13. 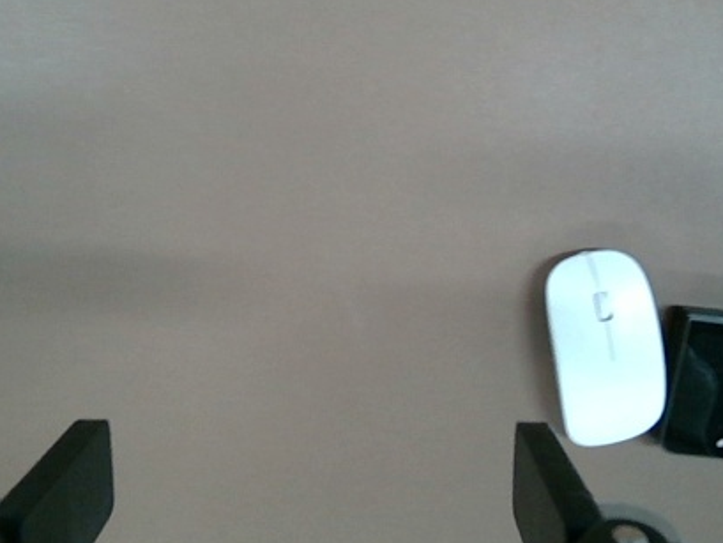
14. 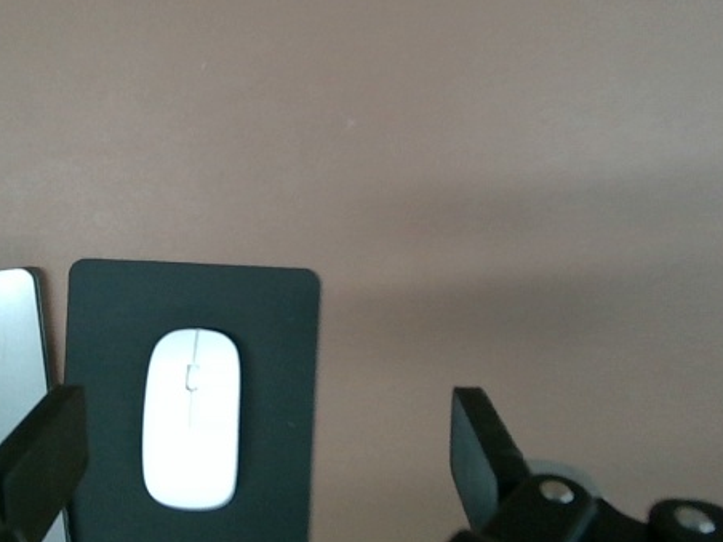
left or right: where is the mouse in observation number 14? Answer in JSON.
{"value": "left"}
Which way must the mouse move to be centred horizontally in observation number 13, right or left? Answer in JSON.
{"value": "left"}
